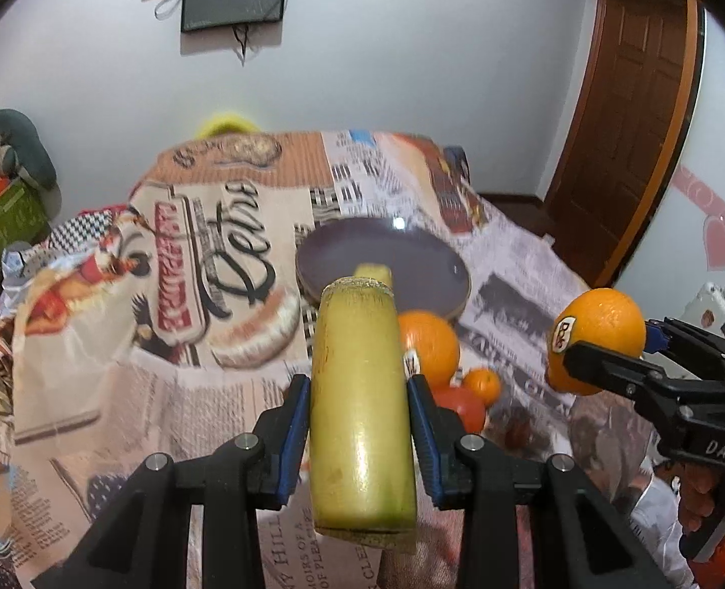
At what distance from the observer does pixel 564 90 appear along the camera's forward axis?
1428 mm

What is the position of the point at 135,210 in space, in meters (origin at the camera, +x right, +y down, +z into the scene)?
(-0.309, -0.118, 0.329)

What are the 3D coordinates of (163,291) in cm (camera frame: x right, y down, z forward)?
(-21.0, -0.5, 28.0)

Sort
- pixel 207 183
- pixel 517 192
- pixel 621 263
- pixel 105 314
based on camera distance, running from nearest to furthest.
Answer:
pixel 105 314 → pixel 207 183 → pixel 621 263 → pixel 517 192

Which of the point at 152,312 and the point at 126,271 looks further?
the point at 126,271

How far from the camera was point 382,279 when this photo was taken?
0.23 meters

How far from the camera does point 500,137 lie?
1.59m

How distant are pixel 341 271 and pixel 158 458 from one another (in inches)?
11.18

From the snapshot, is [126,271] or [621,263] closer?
[126,271]

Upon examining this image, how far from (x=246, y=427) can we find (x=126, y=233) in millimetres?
289

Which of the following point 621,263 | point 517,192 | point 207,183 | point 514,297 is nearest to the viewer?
point 514,297

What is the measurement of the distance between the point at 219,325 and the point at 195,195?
10.80 inches

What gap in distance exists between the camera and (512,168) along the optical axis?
179.8 cm

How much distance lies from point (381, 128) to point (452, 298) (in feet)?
4.33

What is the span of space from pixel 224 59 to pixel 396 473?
139.4 centimetres

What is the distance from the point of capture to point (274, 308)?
271 millimetres

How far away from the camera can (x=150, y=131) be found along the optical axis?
944 mm

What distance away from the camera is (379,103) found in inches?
49.39

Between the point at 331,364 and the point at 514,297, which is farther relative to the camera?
the point at 514,297

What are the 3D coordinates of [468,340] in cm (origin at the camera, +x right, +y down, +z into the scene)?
(10.4, 4.5, 28.8)

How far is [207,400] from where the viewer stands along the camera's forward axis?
21.2 centimetres

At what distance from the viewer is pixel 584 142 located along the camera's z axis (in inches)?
58.38

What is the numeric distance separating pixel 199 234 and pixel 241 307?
0.16 metres
